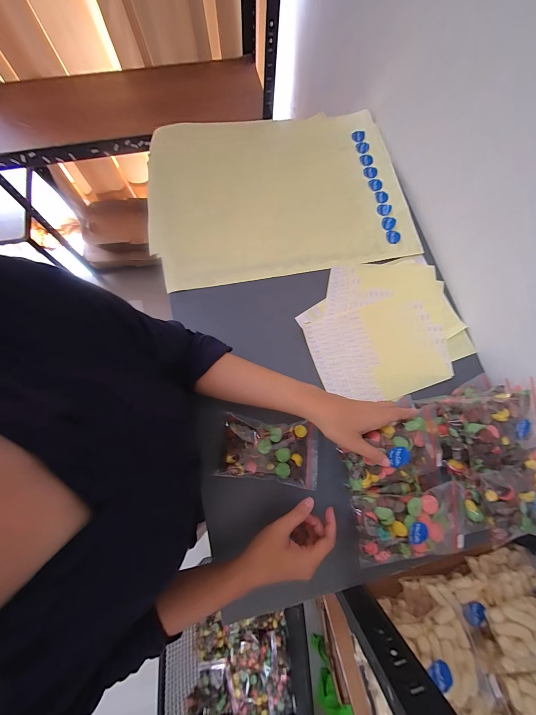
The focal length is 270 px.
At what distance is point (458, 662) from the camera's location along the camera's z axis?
320mm

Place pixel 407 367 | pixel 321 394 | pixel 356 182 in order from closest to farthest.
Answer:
pixel 321 394
pixel 407 367
pixel 356 182

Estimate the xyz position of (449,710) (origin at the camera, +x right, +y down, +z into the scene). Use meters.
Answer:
(0.145, 0.282, 0.218)

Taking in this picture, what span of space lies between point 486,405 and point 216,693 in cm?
136.7

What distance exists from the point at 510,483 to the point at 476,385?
0.163 meters

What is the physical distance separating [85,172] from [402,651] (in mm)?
1842

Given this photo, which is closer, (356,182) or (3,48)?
(356,182)

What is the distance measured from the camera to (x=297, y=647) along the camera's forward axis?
39.58 inches

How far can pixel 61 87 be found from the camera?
0.919 metres

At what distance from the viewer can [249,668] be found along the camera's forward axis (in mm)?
985

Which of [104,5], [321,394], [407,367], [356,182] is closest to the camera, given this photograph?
[321,394]

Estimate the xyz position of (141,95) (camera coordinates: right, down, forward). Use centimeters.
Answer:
(-41.3, -85.2, 88.7)

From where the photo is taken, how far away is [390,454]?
346 millimetres

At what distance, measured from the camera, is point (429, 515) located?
351mm

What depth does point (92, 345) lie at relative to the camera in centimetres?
29.4

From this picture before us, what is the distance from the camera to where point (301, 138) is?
590mm

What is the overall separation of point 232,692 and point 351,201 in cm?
158.6

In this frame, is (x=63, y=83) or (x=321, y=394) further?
(x=63, y=83)

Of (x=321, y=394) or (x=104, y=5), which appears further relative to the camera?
(x=104, y=5)

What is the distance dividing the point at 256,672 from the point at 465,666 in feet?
3.450

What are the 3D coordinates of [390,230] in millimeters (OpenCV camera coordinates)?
(236, -245, 527)

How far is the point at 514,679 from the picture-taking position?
32.4cm

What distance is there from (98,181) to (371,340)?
156.6cm
